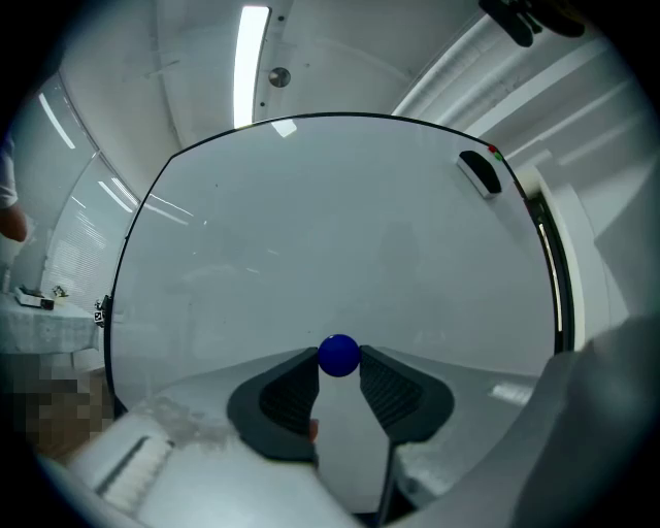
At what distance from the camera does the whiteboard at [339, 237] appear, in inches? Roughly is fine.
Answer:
8 inches
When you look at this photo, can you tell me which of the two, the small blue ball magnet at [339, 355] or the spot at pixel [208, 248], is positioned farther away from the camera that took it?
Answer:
the spot at pixel [208, 248]
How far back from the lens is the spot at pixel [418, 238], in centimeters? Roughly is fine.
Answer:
20 centimeters
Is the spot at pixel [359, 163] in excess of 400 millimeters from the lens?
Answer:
no
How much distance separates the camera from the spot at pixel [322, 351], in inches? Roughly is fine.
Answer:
4 inches
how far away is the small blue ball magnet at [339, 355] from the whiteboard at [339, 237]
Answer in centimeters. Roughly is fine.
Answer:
15 centimeters
